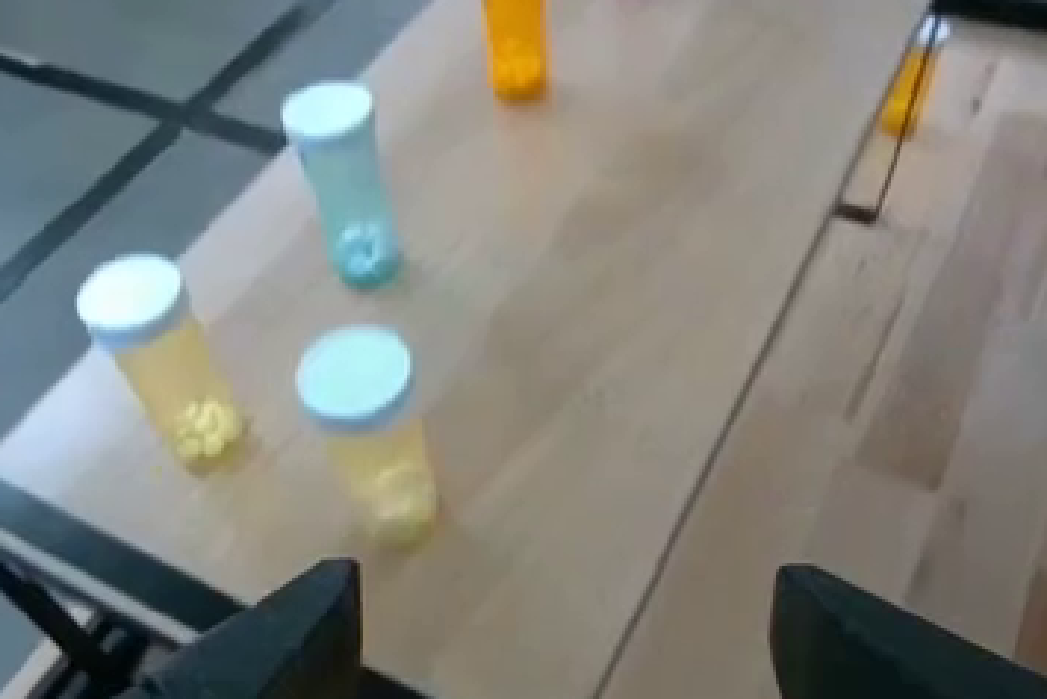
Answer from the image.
- Is the breadth of the yellow bottle seen at column 134, row 308 smaller than 2 inches?
- Yes.
